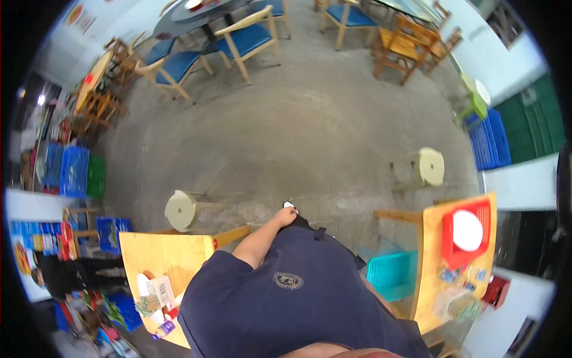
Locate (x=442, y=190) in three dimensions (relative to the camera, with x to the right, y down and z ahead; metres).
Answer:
(1.475, 0.026, 1.329)

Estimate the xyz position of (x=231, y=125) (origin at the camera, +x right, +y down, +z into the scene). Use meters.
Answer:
(-0.543, -0.572, 1.593)

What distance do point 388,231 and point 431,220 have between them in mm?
783

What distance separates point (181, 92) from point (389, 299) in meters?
2.57

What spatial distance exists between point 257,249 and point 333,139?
49.78 inches

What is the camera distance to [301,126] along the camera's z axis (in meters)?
1.51

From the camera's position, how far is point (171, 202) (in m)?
1.07

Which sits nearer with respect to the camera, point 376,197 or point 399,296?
point 399,296

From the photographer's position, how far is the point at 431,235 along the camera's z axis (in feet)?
2.16

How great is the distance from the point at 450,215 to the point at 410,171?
0.99 meters

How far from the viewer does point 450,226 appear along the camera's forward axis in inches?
22.59

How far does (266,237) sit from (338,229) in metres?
1.04

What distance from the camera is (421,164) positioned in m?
1.00

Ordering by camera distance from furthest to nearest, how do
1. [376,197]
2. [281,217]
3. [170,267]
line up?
[376,197]
[170,267]
[281,217]

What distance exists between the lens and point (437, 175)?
3.260 ft

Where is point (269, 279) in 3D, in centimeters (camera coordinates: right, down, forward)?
(-3.1, 14.4, 26.2)

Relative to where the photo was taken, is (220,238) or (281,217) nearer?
(281,217)

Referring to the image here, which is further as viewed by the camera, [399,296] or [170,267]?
[399,296]

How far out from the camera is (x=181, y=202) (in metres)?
1.07

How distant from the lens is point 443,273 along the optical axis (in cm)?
58.2

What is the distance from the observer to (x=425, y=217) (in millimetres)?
680

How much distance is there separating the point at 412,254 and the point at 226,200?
1.48 metres

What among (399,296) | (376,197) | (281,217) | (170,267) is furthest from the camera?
(376,197)
